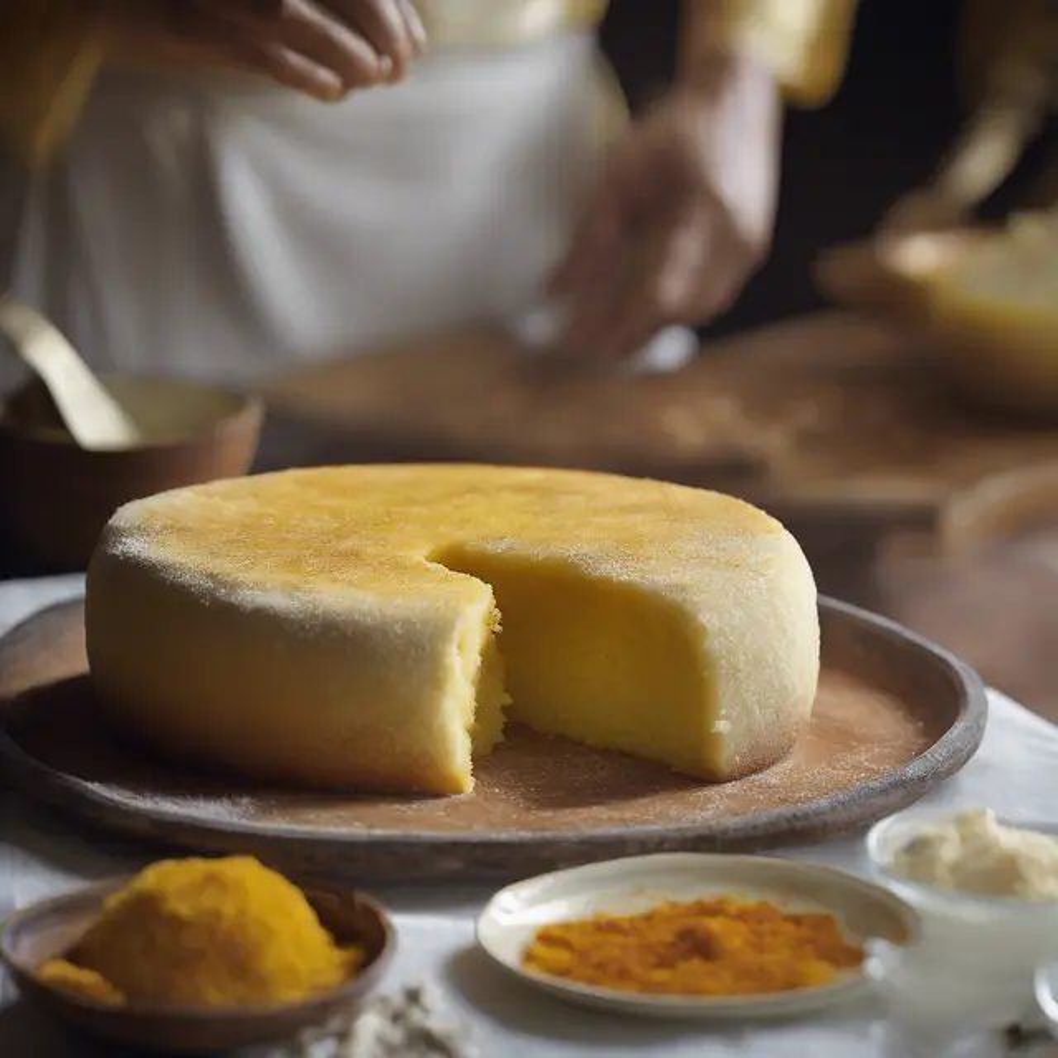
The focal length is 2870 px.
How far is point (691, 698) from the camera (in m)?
0.92
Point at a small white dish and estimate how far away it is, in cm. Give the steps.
Pixel: (690, 883)
Edge pixels: (478, 923), (915, 923)
Apparent span = 915 − 478 = 437 px
Real span ≈ 12.1 cm
Depth = focal length × real span ÷ apparent span = 2870 × 12.1 ÷ 437 = 79.5 cm
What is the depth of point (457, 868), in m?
0.82
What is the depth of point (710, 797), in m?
0.90
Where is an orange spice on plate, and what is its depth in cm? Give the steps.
Pixel: (698, 949)
Edge pixels: (526, 953), (860, 949)
Apparent span = √((860 − 526)² + (953 − 949)²) = 334 px
Real span ≈ 8.9 cm
Depth = focal length × real span ÷ apparent span = 2870 × 8.9 ÷ 334 = 76.5 cm
